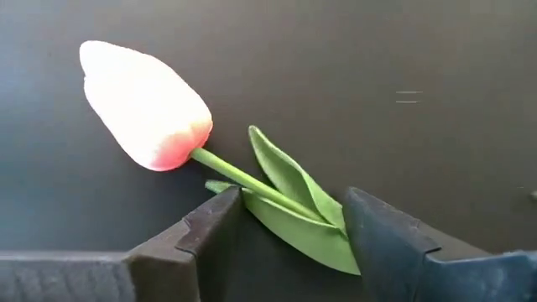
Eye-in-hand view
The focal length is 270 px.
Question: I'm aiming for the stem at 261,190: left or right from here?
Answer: left

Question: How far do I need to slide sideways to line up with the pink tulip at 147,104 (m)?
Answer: left by 0.048 m

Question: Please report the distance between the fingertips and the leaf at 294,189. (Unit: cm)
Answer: 0.9 cm

